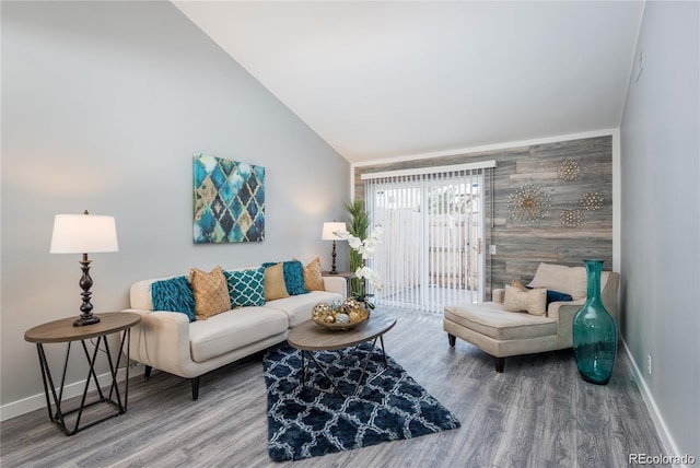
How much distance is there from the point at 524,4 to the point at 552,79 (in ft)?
3.22

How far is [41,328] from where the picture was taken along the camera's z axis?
2.28 metres

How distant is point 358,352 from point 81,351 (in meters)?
2.38

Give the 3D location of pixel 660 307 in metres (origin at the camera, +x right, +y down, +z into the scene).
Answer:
(1.86, 0.44, 2.08)

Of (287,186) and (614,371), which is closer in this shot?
(614,371)

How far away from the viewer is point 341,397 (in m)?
2.61

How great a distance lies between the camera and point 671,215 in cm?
183

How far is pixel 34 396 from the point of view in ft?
8.22

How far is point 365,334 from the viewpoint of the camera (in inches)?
107

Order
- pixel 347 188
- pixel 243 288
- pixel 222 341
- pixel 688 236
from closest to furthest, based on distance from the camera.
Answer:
pixel 688 236 < pixel 222 341 < pixel 243 288 < pixel 347 188

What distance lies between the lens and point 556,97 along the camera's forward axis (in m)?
3.66

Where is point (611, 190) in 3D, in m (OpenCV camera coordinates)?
(3.00, -0.49, 3.97)

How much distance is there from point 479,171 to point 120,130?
418 cm

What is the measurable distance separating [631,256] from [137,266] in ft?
14.6

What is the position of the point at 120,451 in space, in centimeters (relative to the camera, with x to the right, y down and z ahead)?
(-134, 127, 203)

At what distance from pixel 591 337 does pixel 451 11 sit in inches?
115

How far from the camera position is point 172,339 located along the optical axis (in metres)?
2.58

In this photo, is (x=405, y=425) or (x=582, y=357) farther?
(x=582, y=357)

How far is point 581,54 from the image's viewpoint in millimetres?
3068

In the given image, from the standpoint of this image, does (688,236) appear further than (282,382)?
No

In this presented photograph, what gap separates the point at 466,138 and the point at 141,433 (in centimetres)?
460

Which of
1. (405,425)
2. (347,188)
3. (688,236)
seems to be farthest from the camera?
(347,188)

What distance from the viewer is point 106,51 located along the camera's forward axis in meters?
2.90
